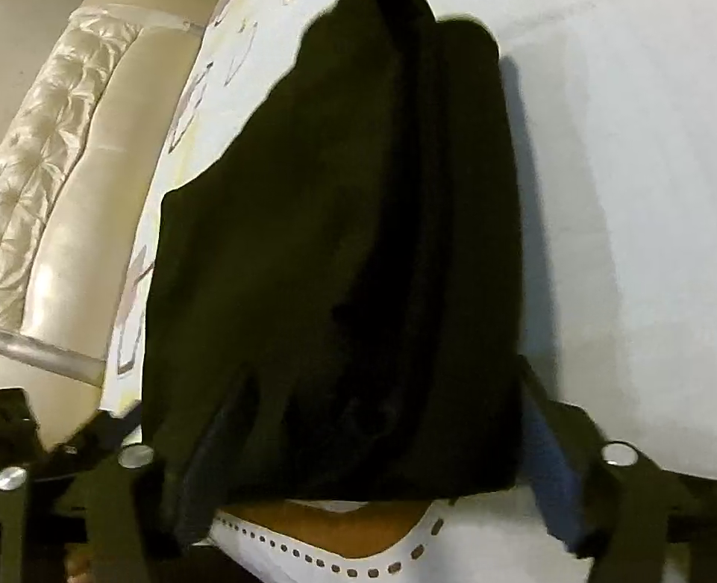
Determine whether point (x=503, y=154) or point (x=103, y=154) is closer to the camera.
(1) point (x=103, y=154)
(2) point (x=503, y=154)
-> 2
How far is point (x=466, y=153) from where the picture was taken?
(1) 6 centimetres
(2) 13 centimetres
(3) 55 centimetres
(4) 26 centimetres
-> 2
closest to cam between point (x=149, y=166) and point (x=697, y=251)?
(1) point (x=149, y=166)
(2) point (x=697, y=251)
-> 2
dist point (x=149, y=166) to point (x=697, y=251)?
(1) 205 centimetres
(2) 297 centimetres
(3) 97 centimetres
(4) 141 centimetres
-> 4
